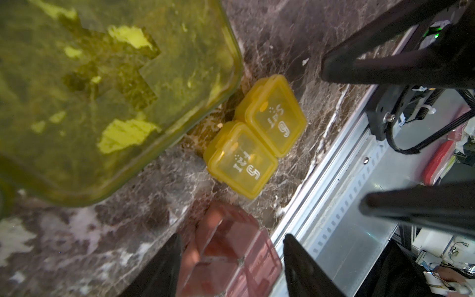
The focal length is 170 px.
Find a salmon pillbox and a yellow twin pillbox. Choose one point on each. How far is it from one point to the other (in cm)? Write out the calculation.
Salmon pillbox: at (228, 257), depth ≈ 11.3 cm
Yellow twin pillbox: at (254, 136), depth ≈ 8.7 cm
Offset across the image ≈ 7.6 cm
Depth offset = 11.3 - 8.7 = 2.6 cm
Distance = √(offset across the image² + depth offset²) = √(7.6² + 2.6²) = 8.0 cm
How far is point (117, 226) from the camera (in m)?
0.09
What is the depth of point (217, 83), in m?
0.09
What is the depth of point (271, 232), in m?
0.17
